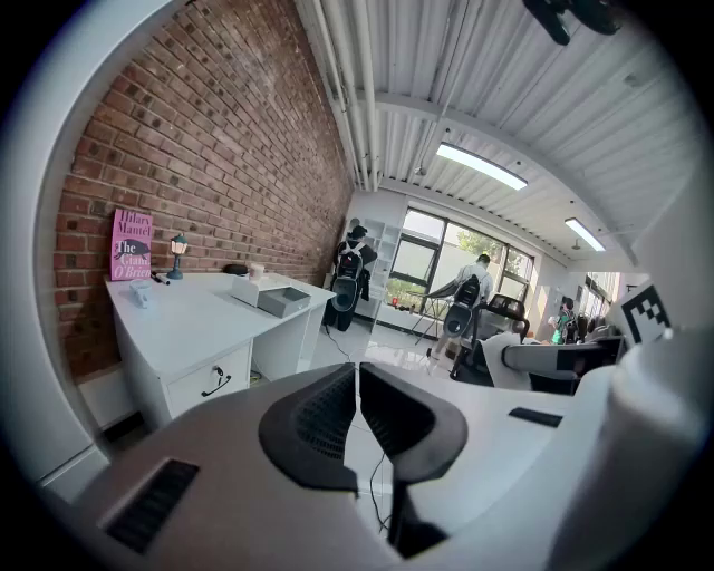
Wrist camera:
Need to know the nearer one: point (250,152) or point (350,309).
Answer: Point (250,152), it seems.
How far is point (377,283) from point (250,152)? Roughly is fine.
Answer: Roughly 258 cm in a straight line.
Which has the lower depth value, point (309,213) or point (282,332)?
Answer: It looks like point (282,332) is nearer.
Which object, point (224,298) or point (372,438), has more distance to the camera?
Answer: Point (372,438), by depth.
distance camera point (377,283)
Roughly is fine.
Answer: 298 cm.
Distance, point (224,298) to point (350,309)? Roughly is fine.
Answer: I'd say 192 cm.
